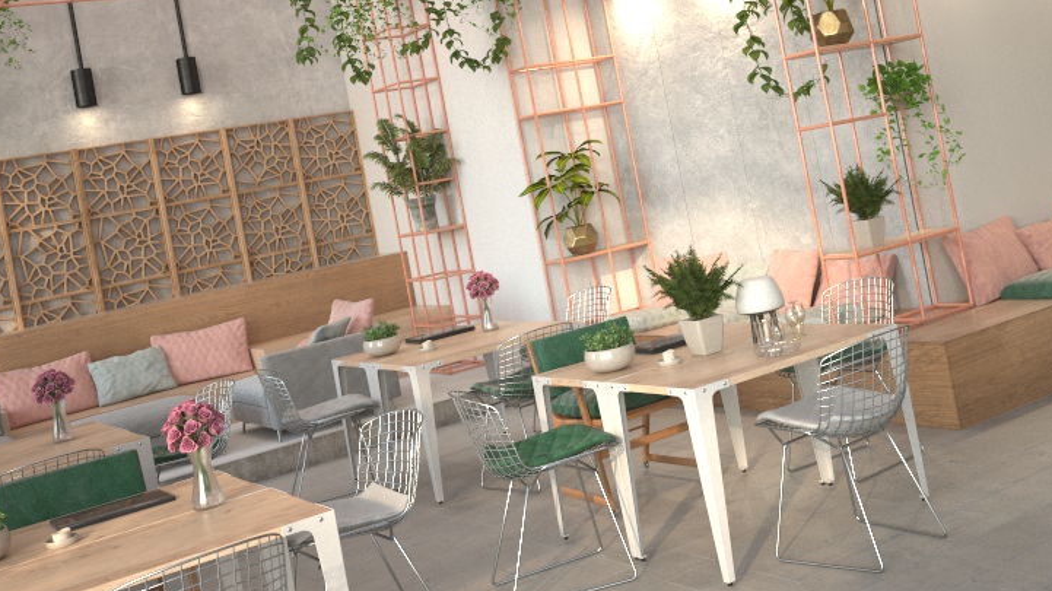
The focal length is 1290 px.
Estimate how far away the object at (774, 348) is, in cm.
584.3
